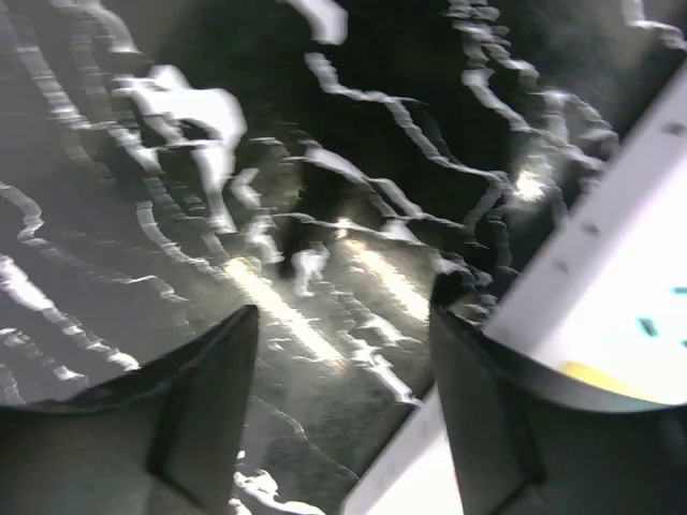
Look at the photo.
### From where this photo was taken, how far away is the spot at pixel x=644, y=170, in millimeters?
About 101 millimeters

### Depth-wise, which is further back, the spot at pixel x=411, y=143 or the spot at pixel x=140, y=202?
The spot at pixel x=140, y=202

### What's the z-distance of the spot at pixel x=623, y=121 from the camera, in millimeters?
About 113 millimeters

